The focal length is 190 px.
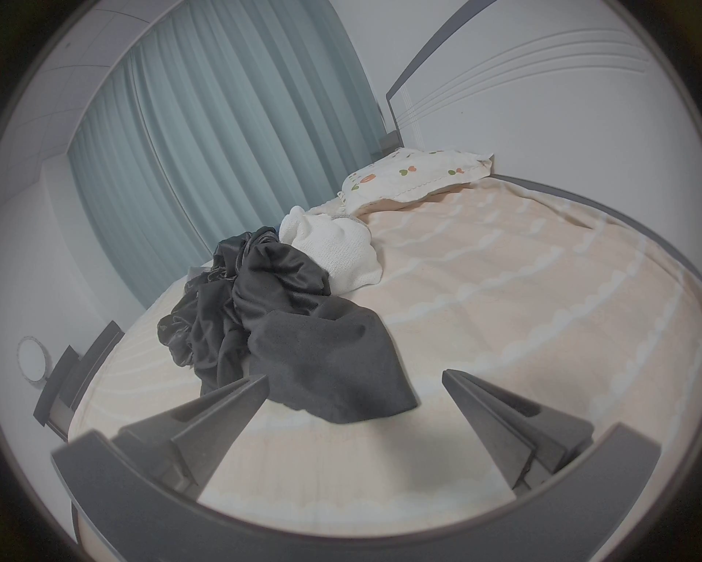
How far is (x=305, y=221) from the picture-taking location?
27.0 centimetres

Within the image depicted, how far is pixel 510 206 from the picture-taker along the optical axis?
278 millimetres

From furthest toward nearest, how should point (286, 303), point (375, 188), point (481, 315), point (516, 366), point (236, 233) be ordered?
point (236, 233), point (375, 188), point (286, 303), point (481, 315), point (516, 366)

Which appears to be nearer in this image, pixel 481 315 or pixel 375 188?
pixel 481 315

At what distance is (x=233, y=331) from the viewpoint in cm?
21.3

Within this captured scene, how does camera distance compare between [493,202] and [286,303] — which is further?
[493,202]

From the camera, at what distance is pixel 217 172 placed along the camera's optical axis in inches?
44.54

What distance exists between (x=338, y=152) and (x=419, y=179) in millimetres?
1047

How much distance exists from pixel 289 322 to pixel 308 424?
0.315 ft

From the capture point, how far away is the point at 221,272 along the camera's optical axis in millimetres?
299

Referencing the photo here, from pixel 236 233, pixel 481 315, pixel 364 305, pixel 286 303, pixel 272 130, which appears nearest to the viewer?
pixel 481 315

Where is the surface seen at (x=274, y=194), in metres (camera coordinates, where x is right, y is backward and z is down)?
(-0.567, -1.285, -0.651)

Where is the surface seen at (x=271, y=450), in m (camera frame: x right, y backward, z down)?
(-0.068, -0.122, 0.146)

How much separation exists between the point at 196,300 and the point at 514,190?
0.66 metres

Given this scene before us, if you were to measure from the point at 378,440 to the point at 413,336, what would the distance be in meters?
0.10

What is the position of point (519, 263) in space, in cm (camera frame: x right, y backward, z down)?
(20.3, -18.0, -2.1)

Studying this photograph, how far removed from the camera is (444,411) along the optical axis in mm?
109

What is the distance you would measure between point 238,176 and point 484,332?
162.8cm

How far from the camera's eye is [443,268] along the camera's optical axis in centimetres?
22.9

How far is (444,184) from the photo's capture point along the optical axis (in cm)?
41.6

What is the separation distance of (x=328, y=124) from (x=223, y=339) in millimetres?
1457

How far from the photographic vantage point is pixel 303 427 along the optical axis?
0.14m
